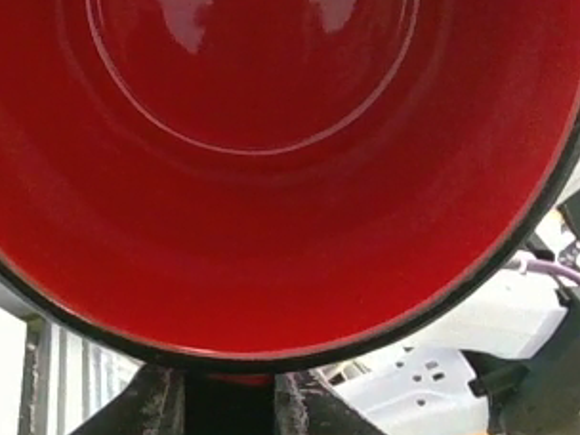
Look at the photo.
is the surface at (186, 378) closer than 24 cm to the camera
Yep.
From this vantage point, how far off is the surface at (514, 77)? Roughly is fine.
~12 cm.
which is nearer, the surface at (367, 340) or the surface at (352, 128)
The surface at (367, 340).
I need to know: is the surface at (435, 0) over 20 cm from the camera?
Nope.
Range to the surface at (350, 300)? Roughly is fine.
~12 cm.
What distance is the surface at (245, 14) from the camera at? Roughly is fine.
~15 cm.
Length of the straight line joining the surface at (514, 77) and the surface at (352, 128)? Roughly is fine.
~4 cm.
